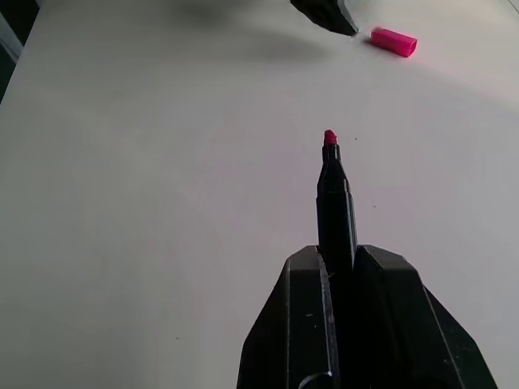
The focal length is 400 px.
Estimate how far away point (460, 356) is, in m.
0.060
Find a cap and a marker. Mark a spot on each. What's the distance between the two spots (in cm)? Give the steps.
Cap: at (395, 41), depth ≈ 28.6 cm
Marker: at (335, 195), depth ≈ 9.5 cm
Difference across the image ≈ 15.1 cm
Depth difference = 28.6 - 9.5 = 19.1 cm
Distance = sqrt(difference across the image^2 + depth difference^2) = sqrt(15.1^2 + 19.1^2) = 24.3 cm
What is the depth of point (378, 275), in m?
0.072
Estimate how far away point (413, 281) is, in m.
0.071
